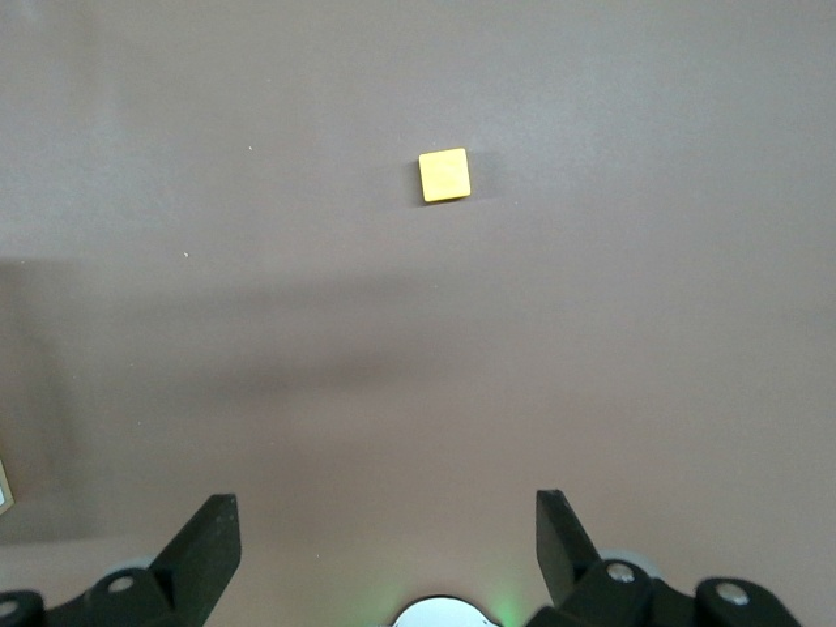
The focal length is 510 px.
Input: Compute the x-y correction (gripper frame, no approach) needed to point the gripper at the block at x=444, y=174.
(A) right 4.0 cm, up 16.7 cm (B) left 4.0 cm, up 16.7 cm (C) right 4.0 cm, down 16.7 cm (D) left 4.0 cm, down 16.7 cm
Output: (A)
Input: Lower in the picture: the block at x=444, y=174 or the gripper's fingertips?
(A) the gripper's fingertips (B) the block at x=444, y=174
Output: (A)
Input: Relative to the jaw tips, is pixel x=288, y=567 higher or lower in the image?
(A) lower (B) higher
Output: (A)
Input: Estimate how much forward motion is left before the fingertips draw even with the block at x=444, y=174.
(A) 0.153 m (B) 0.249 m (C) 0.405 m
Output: (C)
